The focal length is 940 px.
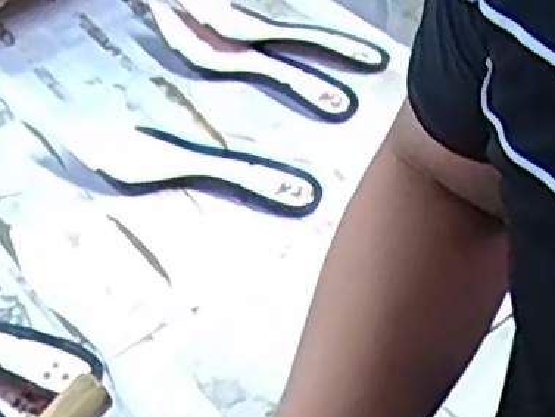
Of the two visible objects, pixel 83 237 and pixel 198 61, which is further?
pixel 198 61

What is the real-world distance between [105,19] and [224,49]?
0.17m

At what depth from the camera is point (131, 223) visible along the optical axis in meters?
0.82

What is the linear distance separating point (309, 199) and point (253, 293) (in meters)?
0.11

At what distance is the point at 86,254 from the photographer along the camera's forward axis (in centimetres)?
79.1

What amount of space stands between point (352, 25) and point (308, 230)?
11.64 inches

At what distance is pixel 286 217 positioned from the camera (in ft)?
2.65

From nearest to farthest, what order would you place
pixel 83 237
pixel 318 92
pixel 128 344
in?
pixel 128 344 → pixel 83 237 → pixel 318 92

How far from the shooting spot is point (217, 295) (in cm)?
75.3

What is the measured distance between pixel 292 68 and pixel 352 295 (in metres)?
0.50

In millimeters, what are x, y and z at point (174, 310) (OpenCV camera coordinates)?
(-80, 79, 738)

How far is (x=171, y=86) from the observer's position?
933 mm

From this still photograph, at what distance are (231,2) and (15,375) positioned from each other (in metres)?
0.53

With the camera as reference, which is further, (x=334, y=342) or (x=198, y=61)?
(x=198, y=61)

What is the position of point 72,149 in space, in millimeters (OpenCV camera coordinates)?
(-184, -53, 847)

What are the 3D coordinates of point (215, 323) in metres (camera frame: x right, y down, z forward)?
(-0.048, 0.090, 0.742)

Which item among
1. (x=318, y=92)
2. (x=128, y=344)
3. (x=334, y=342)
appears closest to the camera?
(x=334, y=342)

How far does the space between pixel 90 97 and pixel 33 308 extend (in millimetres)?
272

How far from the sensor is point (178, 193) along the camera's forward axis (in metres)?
0.84

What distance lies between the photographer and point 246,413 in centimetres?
67.5

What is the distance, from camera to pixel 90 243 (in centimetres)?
80.0

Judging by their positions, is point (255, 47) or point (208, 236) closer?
point (208, 236)

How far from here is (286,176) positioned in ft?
2.70
